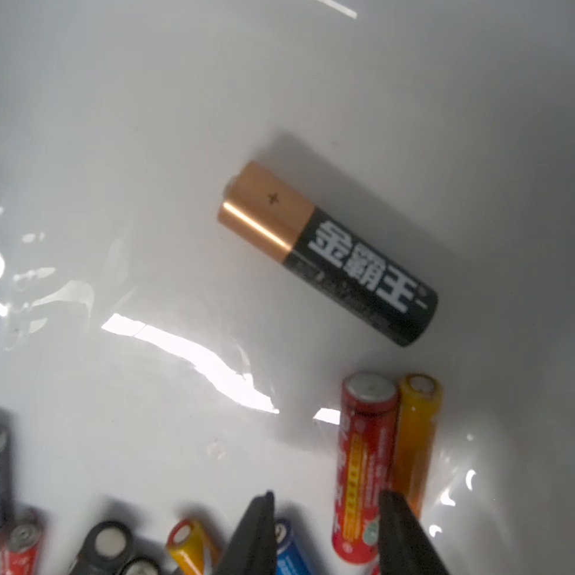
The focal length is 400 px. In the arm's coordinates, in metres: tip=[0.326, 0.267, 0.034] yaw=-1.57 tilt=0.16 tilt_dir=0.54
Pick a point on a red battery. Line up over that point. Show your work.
Red battery: pixel (368, 407)
Going straight down, the gripper lands at: (323, 447)
Gap right in the picture ~ 0.011 m
Gap up in the picture ~ 0.021 m
Picture right, in the arm's axes = (cos(yaw), sin(yaw)) = (cos(-1.57), sin(-1.57)) = (0.001, -1.000)
Picture up, in the arm's axes = (-sin(yaw), cos(yaw)) = (1.000, 0.001)
Move = gap right * picture right + gap up * picture up = 0.011 * (0.001, -1.000) + 0.021 * (1.000, 0.001) = (0.021, -0.011) m
Target = tip + move = (0.326, 0.267) + (0.021, -0.011) = (0.347, 0.256) m
Length of the move = sqrt(0.021**2 + (-0.011)**2) = 0.024 m
Lined up before moving (within 0.02 m)? 0.024 >= 0.02, so no
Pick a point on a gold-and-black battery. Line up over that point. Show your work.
Gold-and-black battery: pixel (290, 229)
Going straight down, the gripper lands at: (323, 447)
Gap right in the picture ~ -0.007 m
Gap up in the picture ~ 0.062 m
Picture right, in the arm's axes = (cos(yaw), sin(yaw)) = (cos(-1.57), sin(-1.57)) = (0.001, -1.000)
Picture up, in the arm's axes = (-sin(yaw), cos(yaw)) = (1.000, 0.001)
Move = gap right * picture right + gap up * picture up = -0.007 * (0.001, -1.000) + 0.062 * (1.000, 0.001) = (0.062, 0.007) m
Target = tip + move = (0.326, 0.267) + (0.062, 0.007) = (0.388, 0.274) m
Length of the move = sqrt(0.062**2 + 0.007**2) = 0.062 m
Lined up before moving (within 0.02 m)? 0.062 >= 0.02, so no
